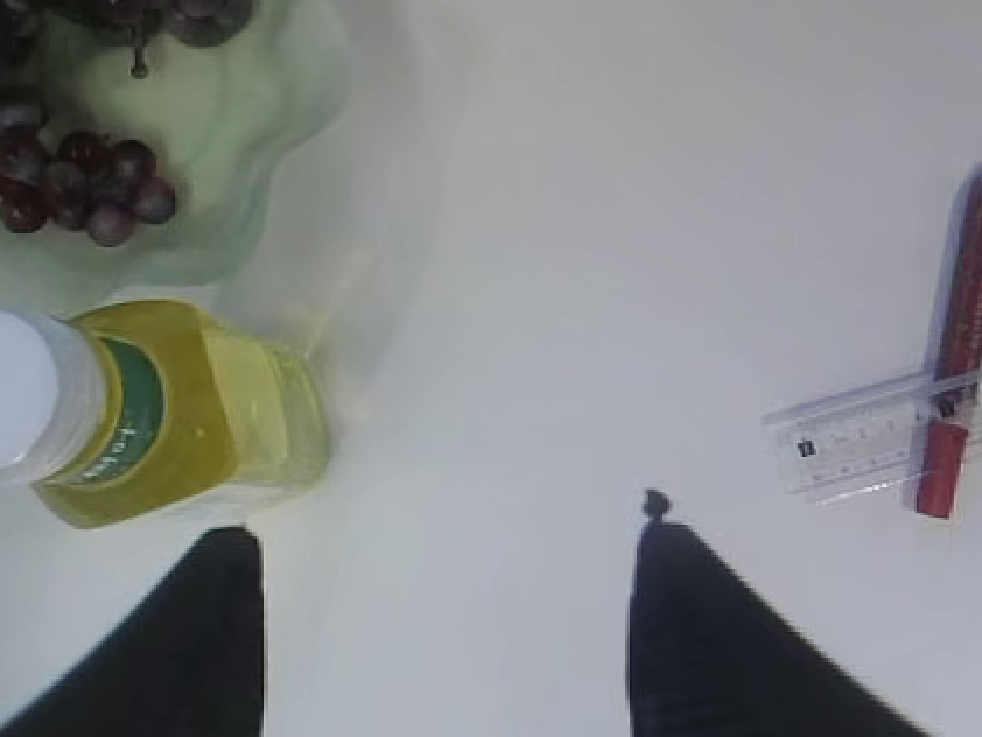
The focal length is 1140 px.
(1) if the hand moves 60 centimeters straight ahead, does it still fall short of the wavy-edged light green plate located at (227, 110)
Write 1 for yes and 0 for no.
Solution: 0
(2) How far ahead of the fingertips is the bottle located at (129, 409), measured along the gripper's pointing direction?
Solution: About 16.0 centimeters.
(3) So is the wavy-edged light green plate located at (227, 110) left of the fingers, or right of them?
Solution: Left.
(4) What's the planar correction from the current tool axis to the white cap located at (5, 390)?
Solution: 9.7 centimeters left, 3.7 centimeters down.
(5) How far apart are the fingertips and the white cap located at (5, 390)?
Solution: About 16.7 centimeters.
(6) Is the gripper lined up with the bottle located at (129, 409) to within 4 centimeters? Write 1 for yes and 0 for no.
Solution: 0
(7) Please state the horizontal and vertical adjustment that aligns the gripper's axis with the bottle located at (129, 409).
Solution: 7.8 centimeters left, 5.5 centimeters down.
